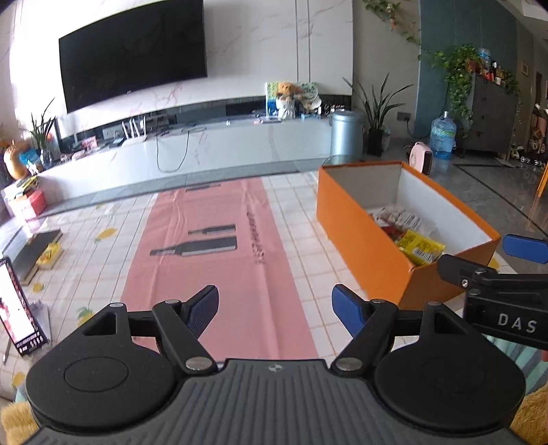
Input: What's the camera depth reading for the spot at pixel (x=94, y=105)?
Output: 148.0 centimetres.
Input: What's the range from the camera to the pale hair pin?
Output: Not in the image.
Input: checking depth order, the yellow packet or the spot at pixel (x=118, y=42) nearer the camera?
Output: The yellow packet.
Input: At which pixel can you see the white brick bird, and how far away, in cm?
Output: Not in the image.
